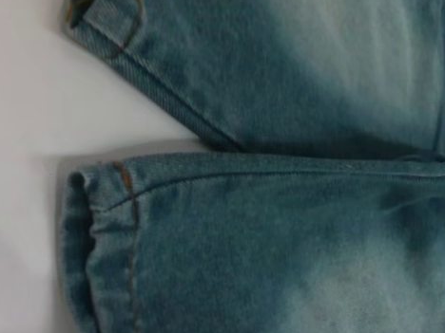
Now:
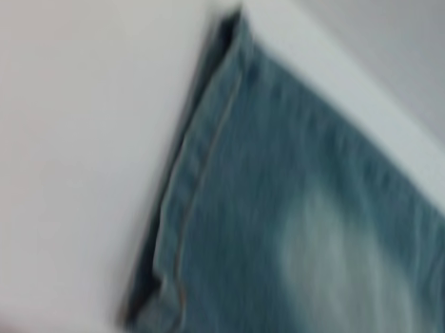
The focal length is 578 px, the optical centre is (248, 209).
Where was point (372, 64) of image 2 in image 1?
out of view
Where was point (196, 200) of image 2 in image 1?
out of view
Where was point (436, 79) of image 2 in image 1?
out of view
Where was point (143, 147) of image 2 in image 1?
out of view
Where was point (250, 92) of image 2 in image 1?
out of view
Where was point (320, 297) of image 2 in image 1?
[308, 9]
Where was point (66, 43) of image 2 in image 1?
out of view
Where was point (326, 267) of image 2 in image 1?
out of view
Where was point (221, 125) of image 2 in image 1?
out of view
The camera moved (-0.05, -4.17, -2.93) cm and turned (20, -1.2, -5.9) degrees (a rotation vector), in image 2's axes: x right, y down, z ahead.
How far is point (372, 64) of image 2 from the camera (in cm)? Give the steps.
In image 1: out of view, so can't triangulate
Depth ≈ 42.9 cm
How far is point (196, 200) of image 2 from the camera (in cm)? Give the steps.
In image 1: out of view, so can't triangulate
Depth ≈ 27.7 cm
